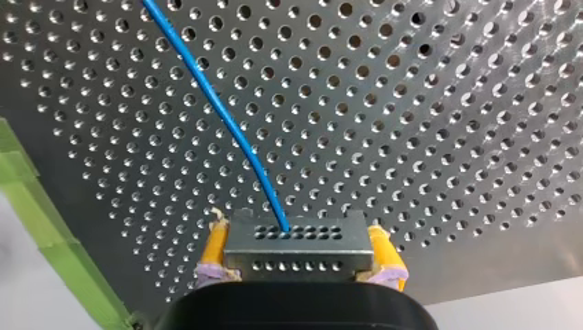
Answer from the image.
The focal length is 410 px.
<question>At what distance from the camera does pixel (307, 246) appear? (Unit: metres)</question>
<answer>About 0.112 m</answer>
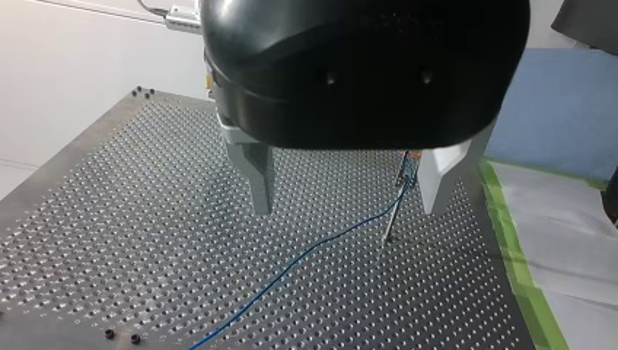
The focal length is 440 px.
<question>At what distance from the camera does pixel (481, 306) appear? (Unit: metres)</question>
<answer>About 0.642 m</answer>
